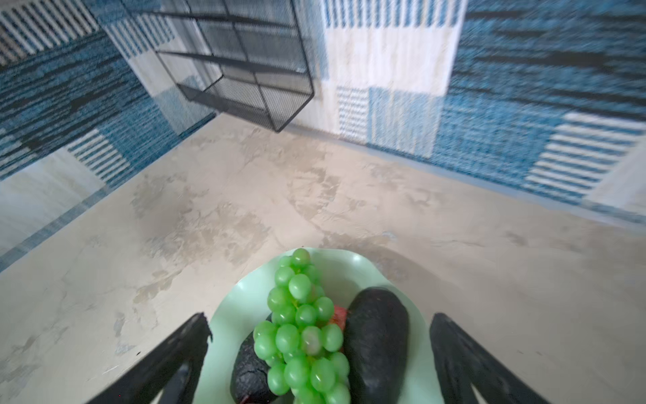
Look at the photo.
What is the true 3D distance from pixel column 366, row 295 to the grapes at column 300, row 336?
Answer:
6.7cm
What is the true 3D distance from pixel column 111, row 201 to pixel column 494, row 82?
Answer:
74.9cm
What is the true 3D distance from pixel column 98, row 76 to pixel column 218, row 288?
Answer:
54.5cm
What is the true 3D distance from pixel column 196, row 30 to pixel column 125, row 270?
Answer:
54.1cm
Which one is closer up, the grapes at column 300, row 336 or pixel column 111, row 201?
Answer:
the grapes at column 300, row 336
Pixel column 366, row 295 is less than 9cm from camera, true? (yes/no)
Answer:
no
